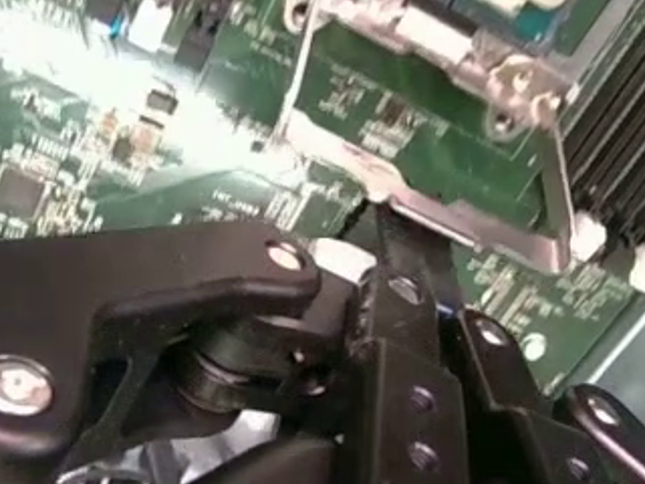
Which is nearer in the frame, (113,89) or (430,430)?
(430,430)

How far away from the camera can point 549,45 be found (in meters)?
0.187

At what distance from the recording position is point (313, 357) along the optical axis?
0.367 ft

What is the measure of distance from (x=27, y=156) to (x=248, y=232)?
0.355 ft

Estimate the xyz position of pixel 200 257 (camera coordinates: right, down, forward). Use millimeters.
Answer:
(-16, 2, 104)

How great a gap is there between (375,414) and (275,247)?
4.1 cm

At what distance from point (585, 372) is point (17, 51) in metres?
0.175

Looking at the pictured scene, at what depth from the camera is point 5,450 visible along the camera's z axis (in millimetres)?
64

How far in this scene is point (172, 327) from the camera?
0.318ft

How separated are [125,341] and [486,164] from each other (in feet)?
0.443

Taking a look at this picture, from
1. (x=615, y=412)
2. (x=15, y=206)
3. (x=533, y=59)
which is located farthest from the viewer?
(x=15, y=206)

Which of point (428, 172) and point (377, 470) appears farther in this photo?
point (428, 172)

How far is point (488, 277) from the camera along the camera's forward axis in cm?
22.0

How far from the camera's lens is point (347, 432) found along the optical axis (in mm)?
87

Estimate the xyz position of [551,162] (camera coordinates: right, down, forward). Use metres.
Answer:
(0.057, -0.020, 0.200)

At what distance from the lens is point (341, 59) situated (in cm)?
19.2

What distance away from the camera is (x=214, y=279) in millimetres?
101

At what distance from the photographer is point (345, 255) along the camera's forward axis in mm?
139

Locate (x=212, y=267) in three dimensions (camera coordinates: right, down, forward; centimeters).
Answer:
(-1.4, 0.3, 10.3)

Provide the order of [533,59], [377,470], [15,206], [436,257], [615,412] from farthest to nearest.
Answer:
[15,206] > [533,59] > [436,257] > [615,412] > [377,470]

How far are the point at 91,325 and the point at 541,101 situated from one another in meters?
0.141

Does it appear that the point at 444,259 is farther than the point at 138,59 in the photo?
No

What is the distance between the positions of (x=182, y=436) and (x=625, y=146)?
0.144 meters
